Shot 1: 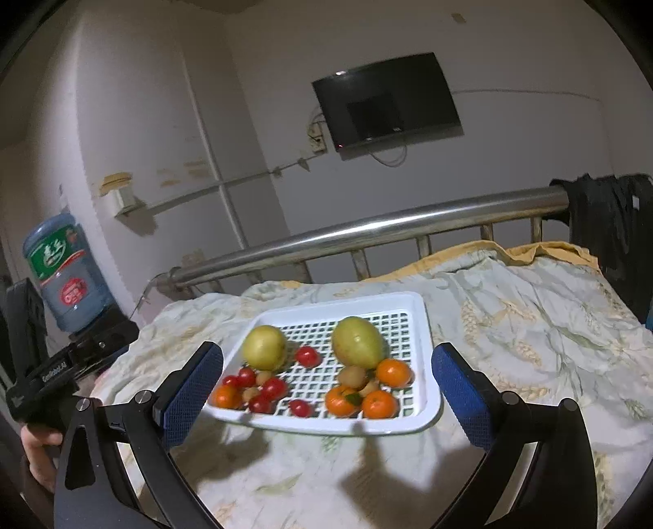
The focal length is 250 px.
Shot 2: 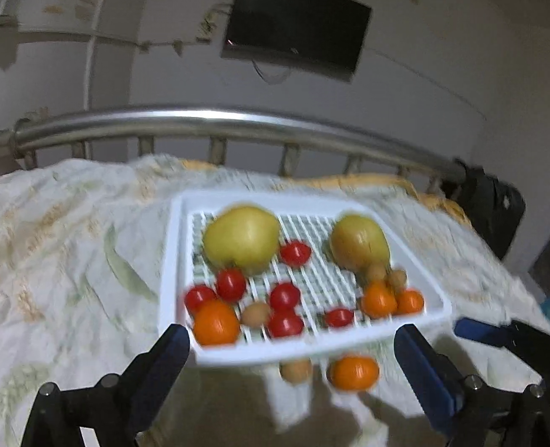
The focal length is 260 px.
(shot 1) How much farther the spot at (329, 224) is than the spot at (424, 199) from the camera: 243mm.
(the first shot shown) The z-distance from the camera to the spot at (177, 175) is 853mm.
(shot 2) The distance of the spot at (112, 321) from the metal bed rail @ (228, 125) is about 350mm.
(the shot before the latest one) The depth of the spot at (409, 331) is 358mm.
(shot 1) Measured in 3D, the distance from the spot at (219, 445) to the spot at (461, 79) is 1783mm.
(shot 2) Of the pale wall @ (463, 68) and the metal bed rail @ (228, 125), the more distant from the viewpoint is the pale wall.
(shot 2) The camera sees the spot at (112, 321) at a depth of 182mm.
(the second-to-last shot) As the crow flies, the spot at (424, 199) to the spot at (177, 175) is 1325mm.
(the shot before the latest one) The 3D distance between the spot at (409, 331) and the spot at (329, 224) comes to 1338mm.
